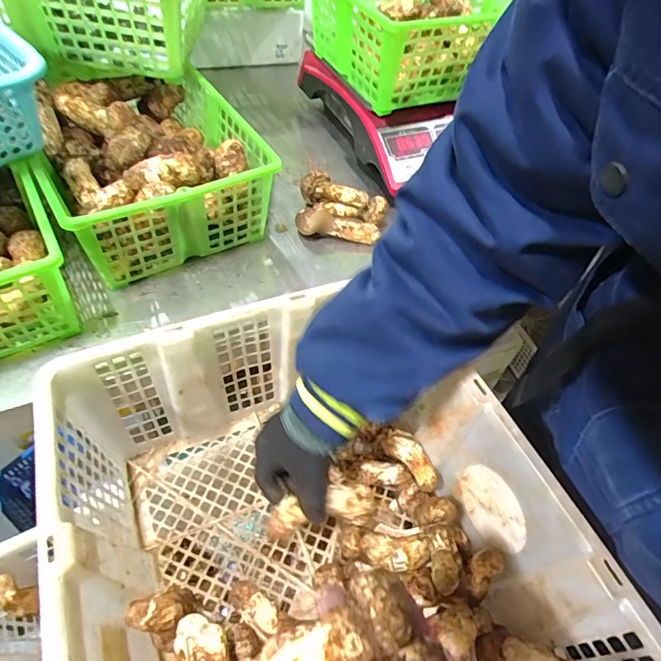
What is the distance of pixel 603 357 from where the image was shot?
295 millimetres

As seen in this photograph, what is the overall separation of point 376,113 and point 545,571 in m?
0.508

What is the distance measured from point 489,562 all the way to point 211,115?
21.65 inches

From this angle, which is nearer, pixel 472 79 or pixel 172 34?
pixel 472 79

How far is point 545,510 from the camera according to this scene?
0.359 metres

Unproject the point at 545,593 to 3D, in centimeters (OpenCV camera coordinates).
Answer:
(17.2, 21.1, 36.9)

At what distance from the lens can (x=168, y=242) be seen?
46.4 cm

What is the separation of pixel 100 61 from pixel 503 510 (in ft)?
2.062

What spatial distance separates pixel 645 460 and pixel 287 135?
618mm

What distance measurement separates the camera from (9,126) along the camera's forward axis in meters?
0.385

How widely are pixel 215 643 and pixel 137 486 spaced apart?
192mm

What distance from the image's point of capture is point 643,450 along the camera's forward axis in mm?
264

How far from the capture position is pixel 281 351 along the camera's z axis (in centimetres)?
49.4

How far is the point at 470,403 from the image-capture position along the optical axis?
40.4cm

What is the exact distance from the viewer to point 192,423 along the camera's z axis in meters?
0.497

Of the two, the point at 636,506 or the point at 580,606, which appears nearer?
the point at 636,506

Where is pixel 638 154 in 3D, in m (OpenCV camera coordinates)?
(0.122, -0.070, 0.183)

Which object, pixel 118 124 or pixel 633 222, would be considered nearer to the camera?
pixel 633 222

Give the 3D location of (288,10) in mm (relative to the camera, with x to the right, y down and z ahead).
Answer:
(-66, -504, 724)

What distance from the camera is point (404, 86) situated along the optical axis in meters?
0.536

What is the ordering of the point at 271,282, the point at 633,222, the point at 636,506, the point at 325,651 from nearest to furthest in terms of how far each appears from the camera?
the point at 633,222 → the point at 325,651 → the point at 636,506 → the point at 271,282

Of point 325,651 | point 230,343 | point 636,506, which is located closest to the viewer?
point 325,651

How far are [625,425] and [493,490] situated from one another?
0.165m
